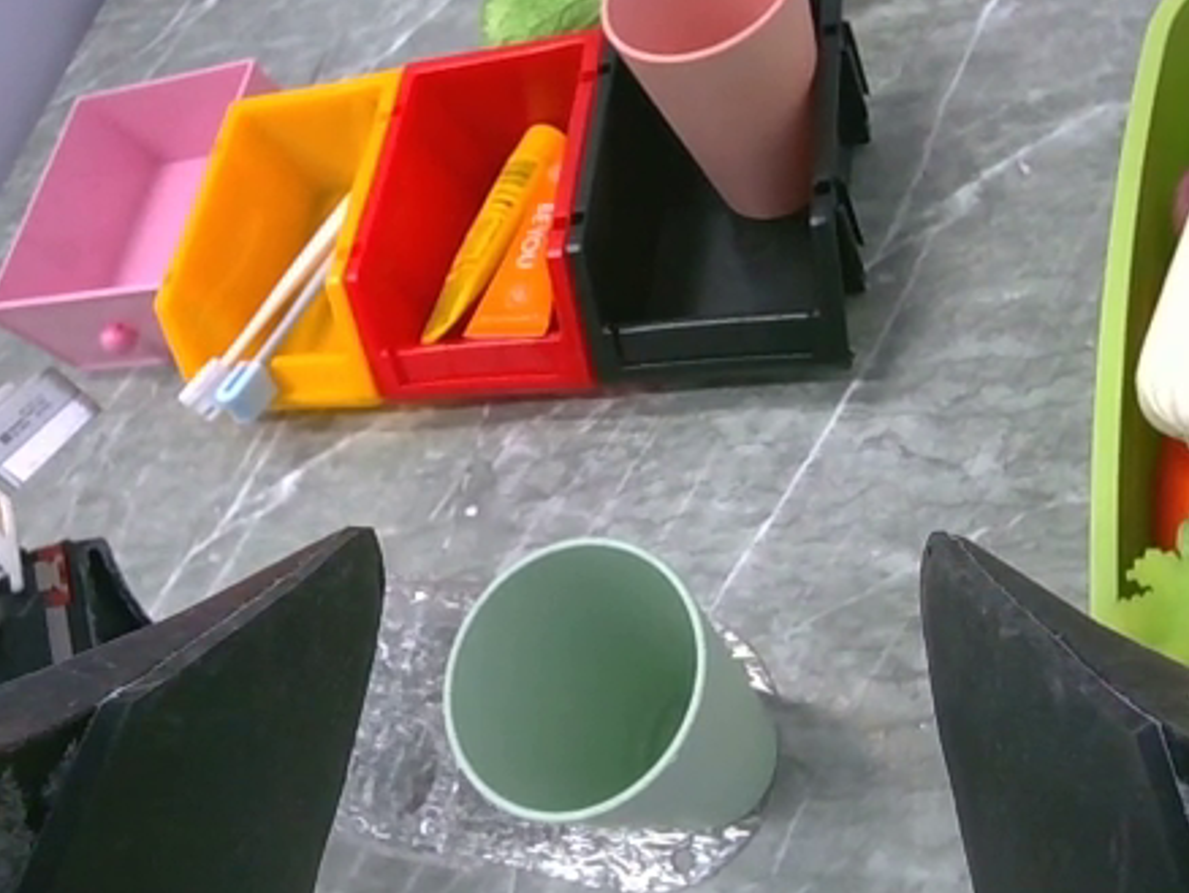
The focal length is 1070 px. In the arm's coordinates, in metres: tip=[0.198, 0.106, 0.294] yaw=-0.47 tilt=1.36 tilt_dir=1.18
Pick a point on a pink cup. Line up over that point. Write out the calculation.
Pink cup: pixel (707, 12)
Going straight down, the gripper lands at: (956, 815)
Error right in the picture ≈ -0.061 m
Error up in the picture ≈ 0.339 m
Picture right, in the arm's axes = (cos(yaw), sin(yaw)) = (cos(-0.47), sin(-0.47)) = (0.892, -0.453)
Picture up, in the arm's axes = (-sin(yaw), cos(yaw)) = (0.453, 0.892)
Move = error right × picture right + error up × picture up = -0.061 × (0.892, -0.453) + 0.339 × (0.453, 0.892) = (0.099, 0.330) m
Target = tip + move = (0.198, 0.106) + (0.099, 0.330) = (0.297, 0.436) m
Distance to move = √(0.099² + 0.330²) = 0.345 m
Lined up to begin with (within 0.02 m)? 0.345 ≥ 0.02, so no
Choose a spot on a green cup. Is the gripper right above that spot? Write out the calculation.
Green cup: pixel (598, 704)
Going straight down, the gripper lands at: (956, 815)
Error right in the picture ≈ -0.122 m
Error up in the picture ≈ 0.039 m
Picture right, in the arm's axes = (cos(yaw), sin(yaw)) = (cos(-0.47), sin(-0.47)) = (0.892, -0.453)
Picture up, in the arm's axes = (-sin(yaw), cos(yaw)) = (0.453, 0.892)
Move = error right × picture right + error up × picture up = -0.122 × (0.892, -0.453) + 0.039 × (0.453, 0.892) = (-0.091, 0.090) m
Target = tip + move = (0.198, 0.106) + (-0.091, 0.090) = (0.107, 0.196) m
Distance to move = √((-0.091)² + 0.090²) = 0.128 m
Lined up (within 0.02 m)? 0.128 ≥ 0.02, so no
